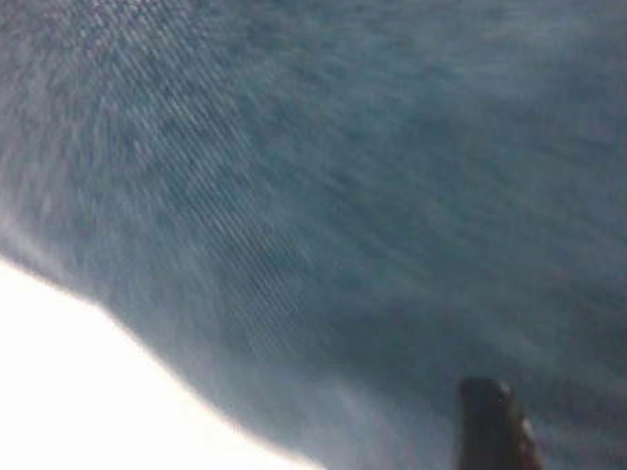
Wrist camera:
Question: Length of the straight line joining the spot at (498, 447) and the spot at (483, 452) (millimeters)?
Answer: 2mm

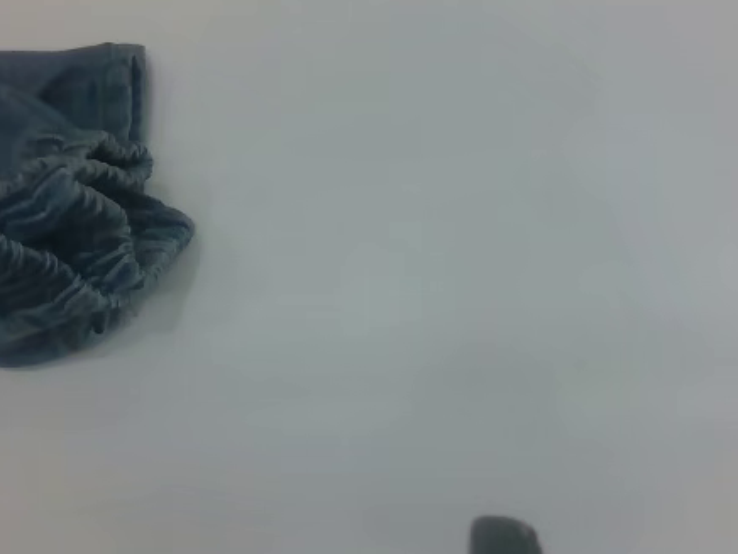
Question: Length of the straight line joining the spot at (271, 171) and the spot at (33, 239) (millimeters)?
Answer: 125mm

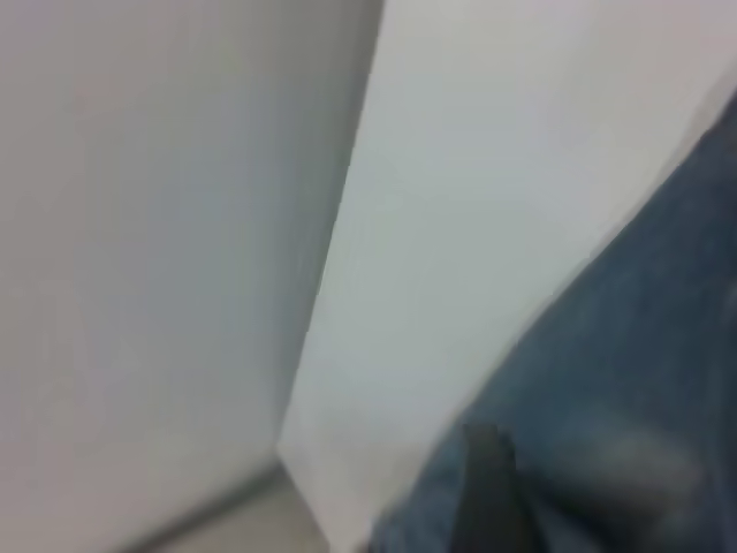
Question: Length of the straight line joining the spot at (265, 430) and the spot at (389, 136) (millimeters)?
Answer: 506mm

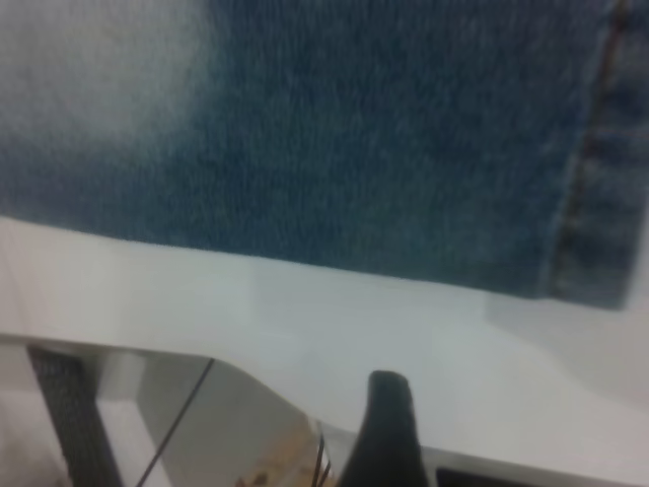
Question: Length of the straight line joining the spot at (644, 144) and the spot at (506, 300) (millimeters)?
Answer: 54mm

